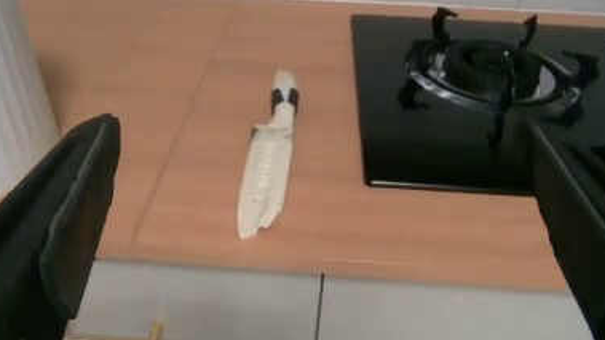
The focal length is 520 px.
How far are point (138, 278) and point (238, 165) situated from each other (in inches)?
5.81

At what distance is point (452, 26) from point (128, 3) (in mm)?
531

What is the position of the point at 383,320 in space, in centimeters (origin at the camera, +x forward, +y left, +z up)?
(54.3, -8.1, -15.2)

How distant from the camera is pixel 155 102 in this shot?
0.617 meters

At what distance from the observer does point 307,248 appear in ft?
1.514

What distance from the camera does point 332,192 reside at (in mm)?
515

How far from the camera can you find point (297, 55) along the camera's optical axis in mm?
737

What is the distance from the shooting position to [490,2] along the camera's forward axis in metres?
0.924

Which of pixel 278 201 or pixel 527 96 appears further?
pixel 527 96

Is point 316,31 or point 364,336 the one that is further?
point 316,31

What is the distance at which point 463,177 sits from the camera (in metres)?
0.544

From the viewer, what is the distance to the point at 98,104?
0.602 meters

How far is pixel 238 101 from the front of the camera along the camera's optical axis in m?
0.632

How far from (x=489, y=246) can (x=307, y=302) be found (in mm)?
181

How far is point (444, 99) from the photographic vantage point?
662 millimetres

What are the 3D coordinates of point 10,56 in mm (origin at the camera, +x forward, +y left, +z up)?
(426, 248, 96)

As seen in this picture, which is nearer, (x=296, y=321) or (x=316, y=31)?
(x=296, y=321)

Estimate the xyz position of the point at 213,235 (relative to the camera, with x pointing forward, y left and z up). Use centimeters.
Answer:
(46.1, 8.0, -5.7)

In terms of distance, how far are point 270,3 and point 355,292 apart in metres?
0.560

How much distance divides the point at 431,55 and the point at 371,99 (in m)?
0.136

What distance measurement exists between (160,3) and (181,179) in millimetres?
462
